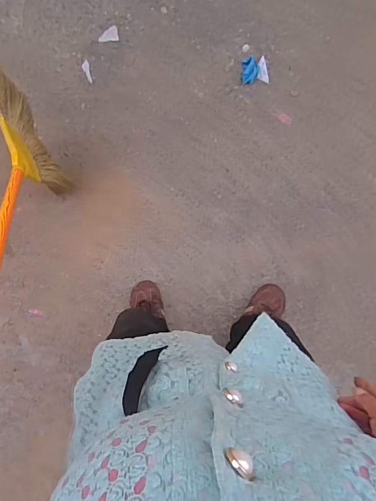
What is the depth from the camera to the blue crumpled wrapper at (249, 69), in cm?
115.2
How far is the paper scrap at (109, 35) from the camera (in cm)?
117.3
